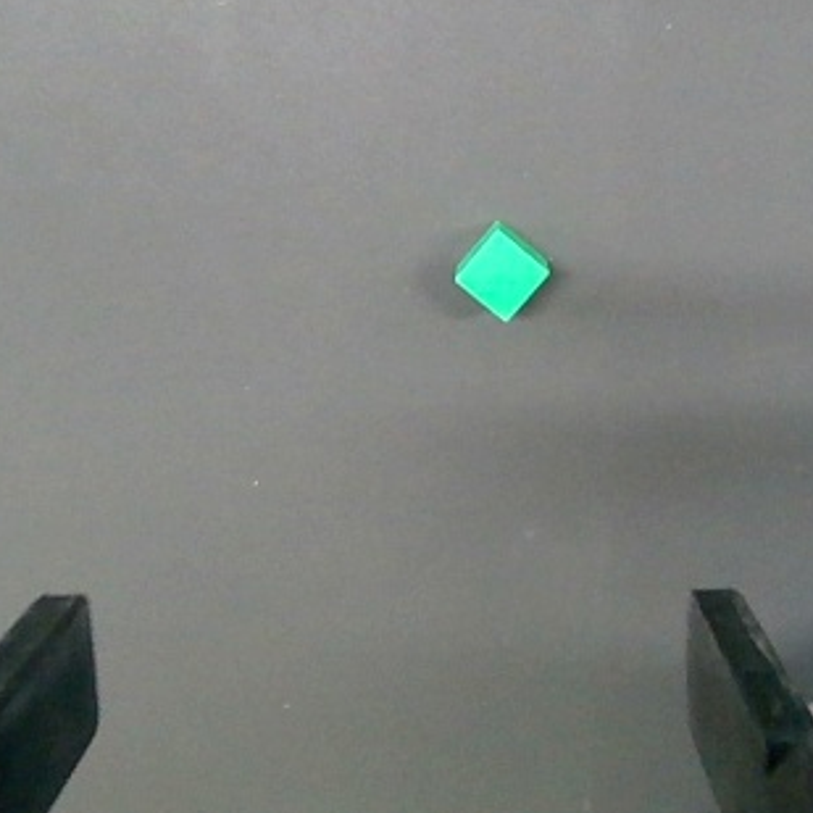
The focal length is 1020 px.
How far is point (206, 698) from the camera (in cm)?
62.2
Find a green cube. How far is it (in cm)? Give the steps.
Location: (506, 272)
Edge pixels: (471, 246), (532, 297)
Span in pixels = √((532 - 471)² + (297 - 246)²) = 80 px
Real span ≈ 4.1 cm
Distance from the camera = focal length × real span / span in pixels = 1020 × 4.1 / 80 = 52.3 cm
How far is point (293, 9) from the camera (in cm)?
53.5
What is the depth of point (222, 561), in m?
0.60
